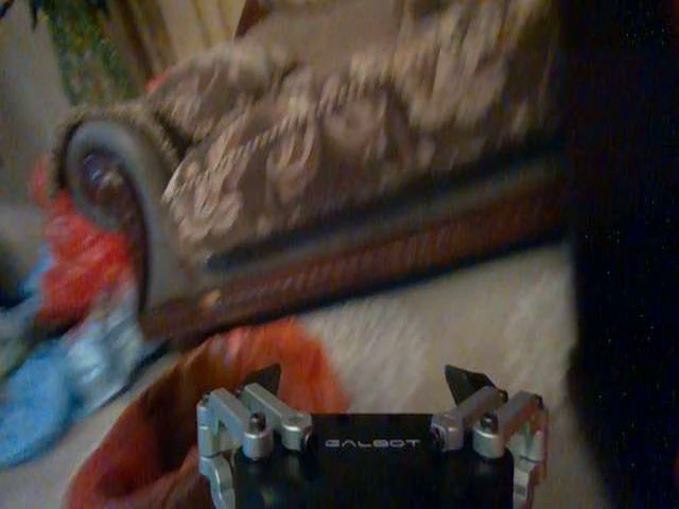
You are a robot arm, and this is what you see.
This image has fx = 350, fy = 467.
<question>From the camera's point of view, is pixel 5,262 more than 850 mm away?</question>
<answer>yes</answer>
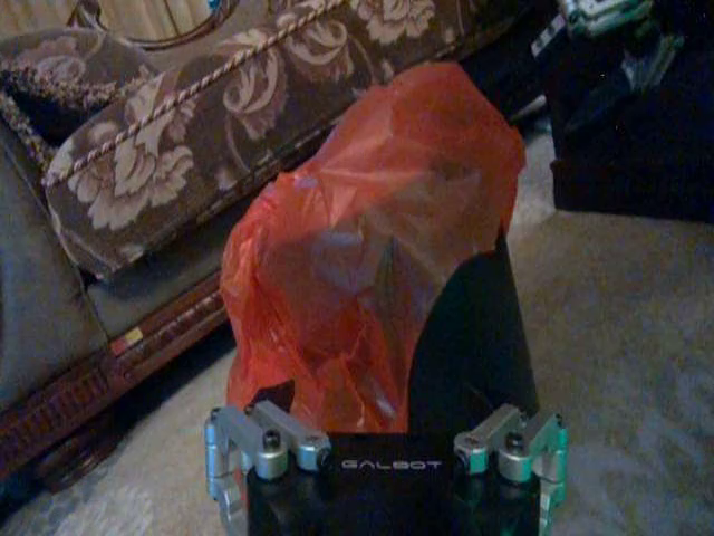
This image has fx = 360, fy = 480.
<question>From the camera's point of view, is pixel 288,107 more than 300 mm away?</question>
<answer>yes</answer>
